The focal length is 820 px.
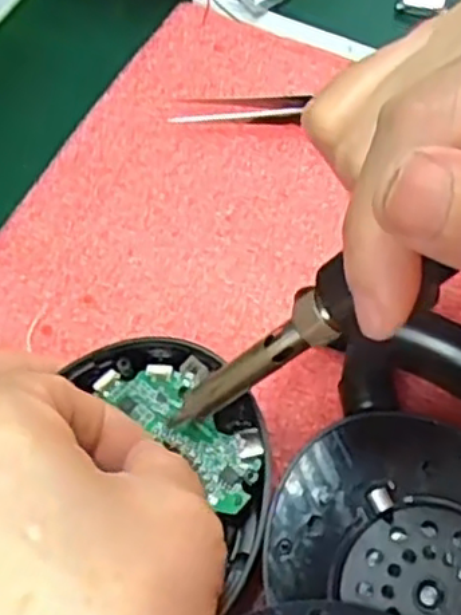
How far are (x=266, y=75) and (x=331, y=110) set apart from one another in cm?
12.7

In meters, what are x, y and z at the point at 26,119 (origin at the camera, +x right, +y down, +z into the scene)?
(-0.073, -0.068, 0.305)

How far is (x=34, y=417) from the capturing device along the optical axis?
0.16 meters

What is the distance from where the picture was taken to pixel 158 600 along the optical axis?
0.462ft

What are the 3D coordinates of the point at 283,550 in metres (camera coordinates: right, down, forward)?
(0.013, 0.058, 0.200)

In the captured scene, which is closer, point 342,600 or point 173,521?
point 173,521

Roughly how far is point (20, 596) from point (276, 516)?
0.273 ft

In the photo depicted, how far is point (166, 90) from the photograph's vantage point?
11.66 inches

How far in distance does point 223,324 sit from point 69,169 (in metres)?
0.08

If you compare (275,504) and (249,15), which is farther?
(249,15)

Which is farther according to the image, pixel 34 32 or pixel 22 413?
pixel 34 32

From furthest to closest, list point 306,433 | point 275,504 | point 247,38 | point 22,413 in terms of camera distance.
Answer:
point 247,38
point 306,433
point 275,504
point 22,413

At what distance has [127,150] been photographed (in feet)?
0.94

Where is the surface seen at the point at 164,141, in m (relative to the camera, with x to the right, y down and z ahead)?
(-0.023, -0.058, 0.287)

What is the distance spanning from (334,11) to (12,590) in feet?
0.86

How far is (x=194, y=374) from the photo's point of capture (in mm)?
233

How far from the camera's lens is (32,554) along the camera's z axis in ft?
0.45

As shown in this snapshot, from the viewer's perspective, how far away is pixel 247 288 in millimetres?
262

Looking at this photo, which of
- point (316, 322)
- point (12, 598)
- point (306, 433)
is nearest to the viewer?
point (12, 598)

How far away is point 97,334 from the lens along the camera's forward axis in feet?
0.85

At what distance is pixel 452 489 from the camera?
205mm

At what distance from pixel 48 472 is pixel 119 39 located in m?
0.22
